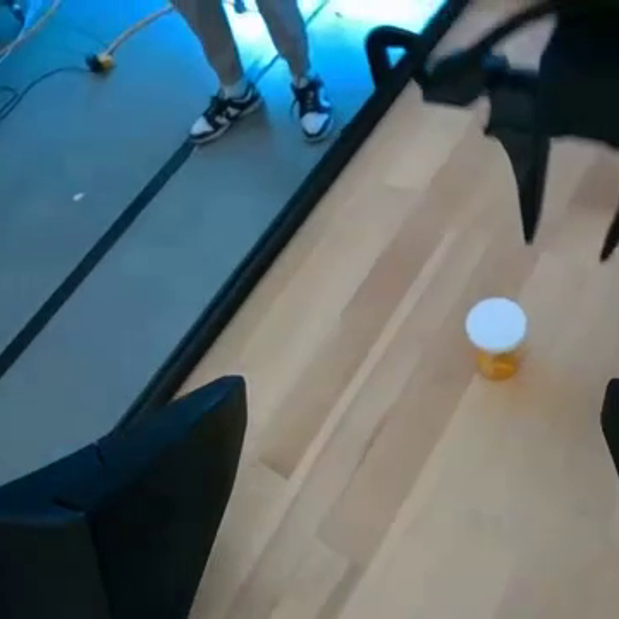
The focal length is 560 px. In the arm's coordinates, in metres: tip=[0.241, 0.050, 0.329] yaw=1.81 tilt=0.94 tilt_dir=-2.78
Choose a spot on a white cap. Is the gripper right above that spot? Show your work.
White cap: pixel (496, 317)
Where the gripper would land: (468, 603)
Gap right in the picture ~ 0.039 m
Gap up in the picture ~ 0.189 m
Picture right, in the arm's axes = (cos(yaw), sin(yaw)) = (cos(1.81), sin(1.81)) = (-0.237, 0.972)
Picture up, in the arm's axes = (-sin(yaw), cos(yaw)) = (-0.972, -0.237)
Move = gap right * picture right + gap up * picture up = 0.039 * (-0.237, 0.972) + 0.189 * (-0.972, -0.237) = (-0.193, -0.007) m
New position = tip + move = (0.241, 0.050) + (-0.193, -0.007) = (0.048, 0.043) m
Length of the move = sqrt((-0.193)**2 + (-0.007)**2) = 0.193 m
Lined up (within 0.02 m)? 0.193 >= 0.02, so no
